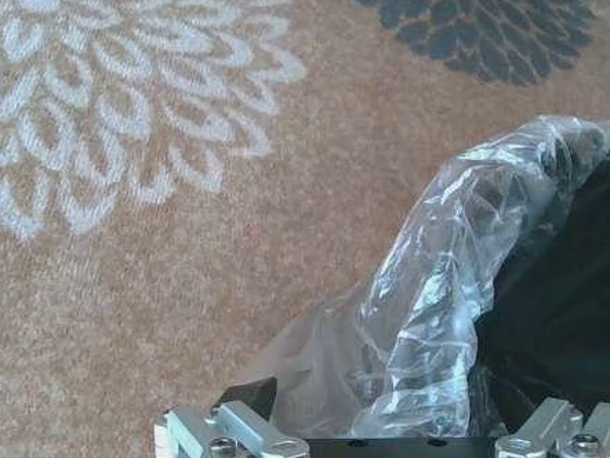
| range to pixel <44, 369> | 36.2 cm. |
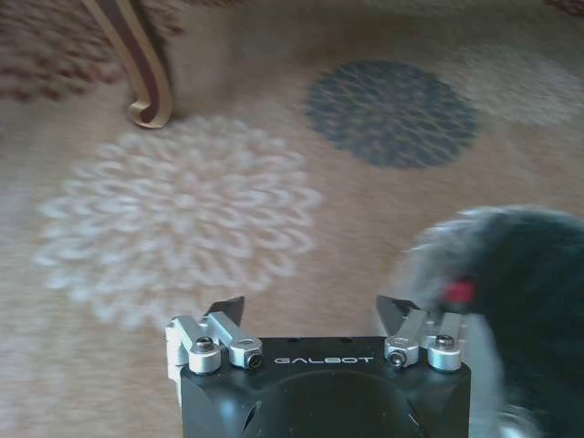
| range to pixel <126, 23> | 54.6 cm. |
